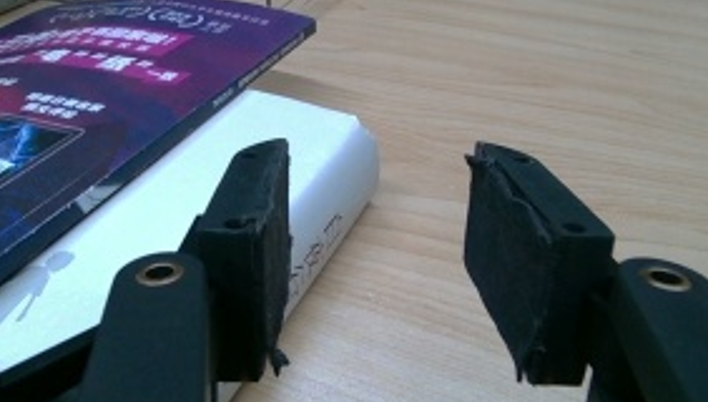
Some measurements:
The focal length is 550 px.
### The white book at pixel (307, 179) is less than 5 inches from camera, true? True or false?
false

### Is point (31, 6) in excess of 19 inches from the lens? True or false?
false

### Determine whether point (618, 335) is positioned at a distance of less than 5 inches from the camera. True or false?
true

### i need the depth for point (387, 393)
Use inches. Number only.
6.5

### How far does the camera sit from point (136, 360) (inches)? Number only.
2.2

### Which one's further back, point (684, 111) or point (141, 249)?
point (684, 111)

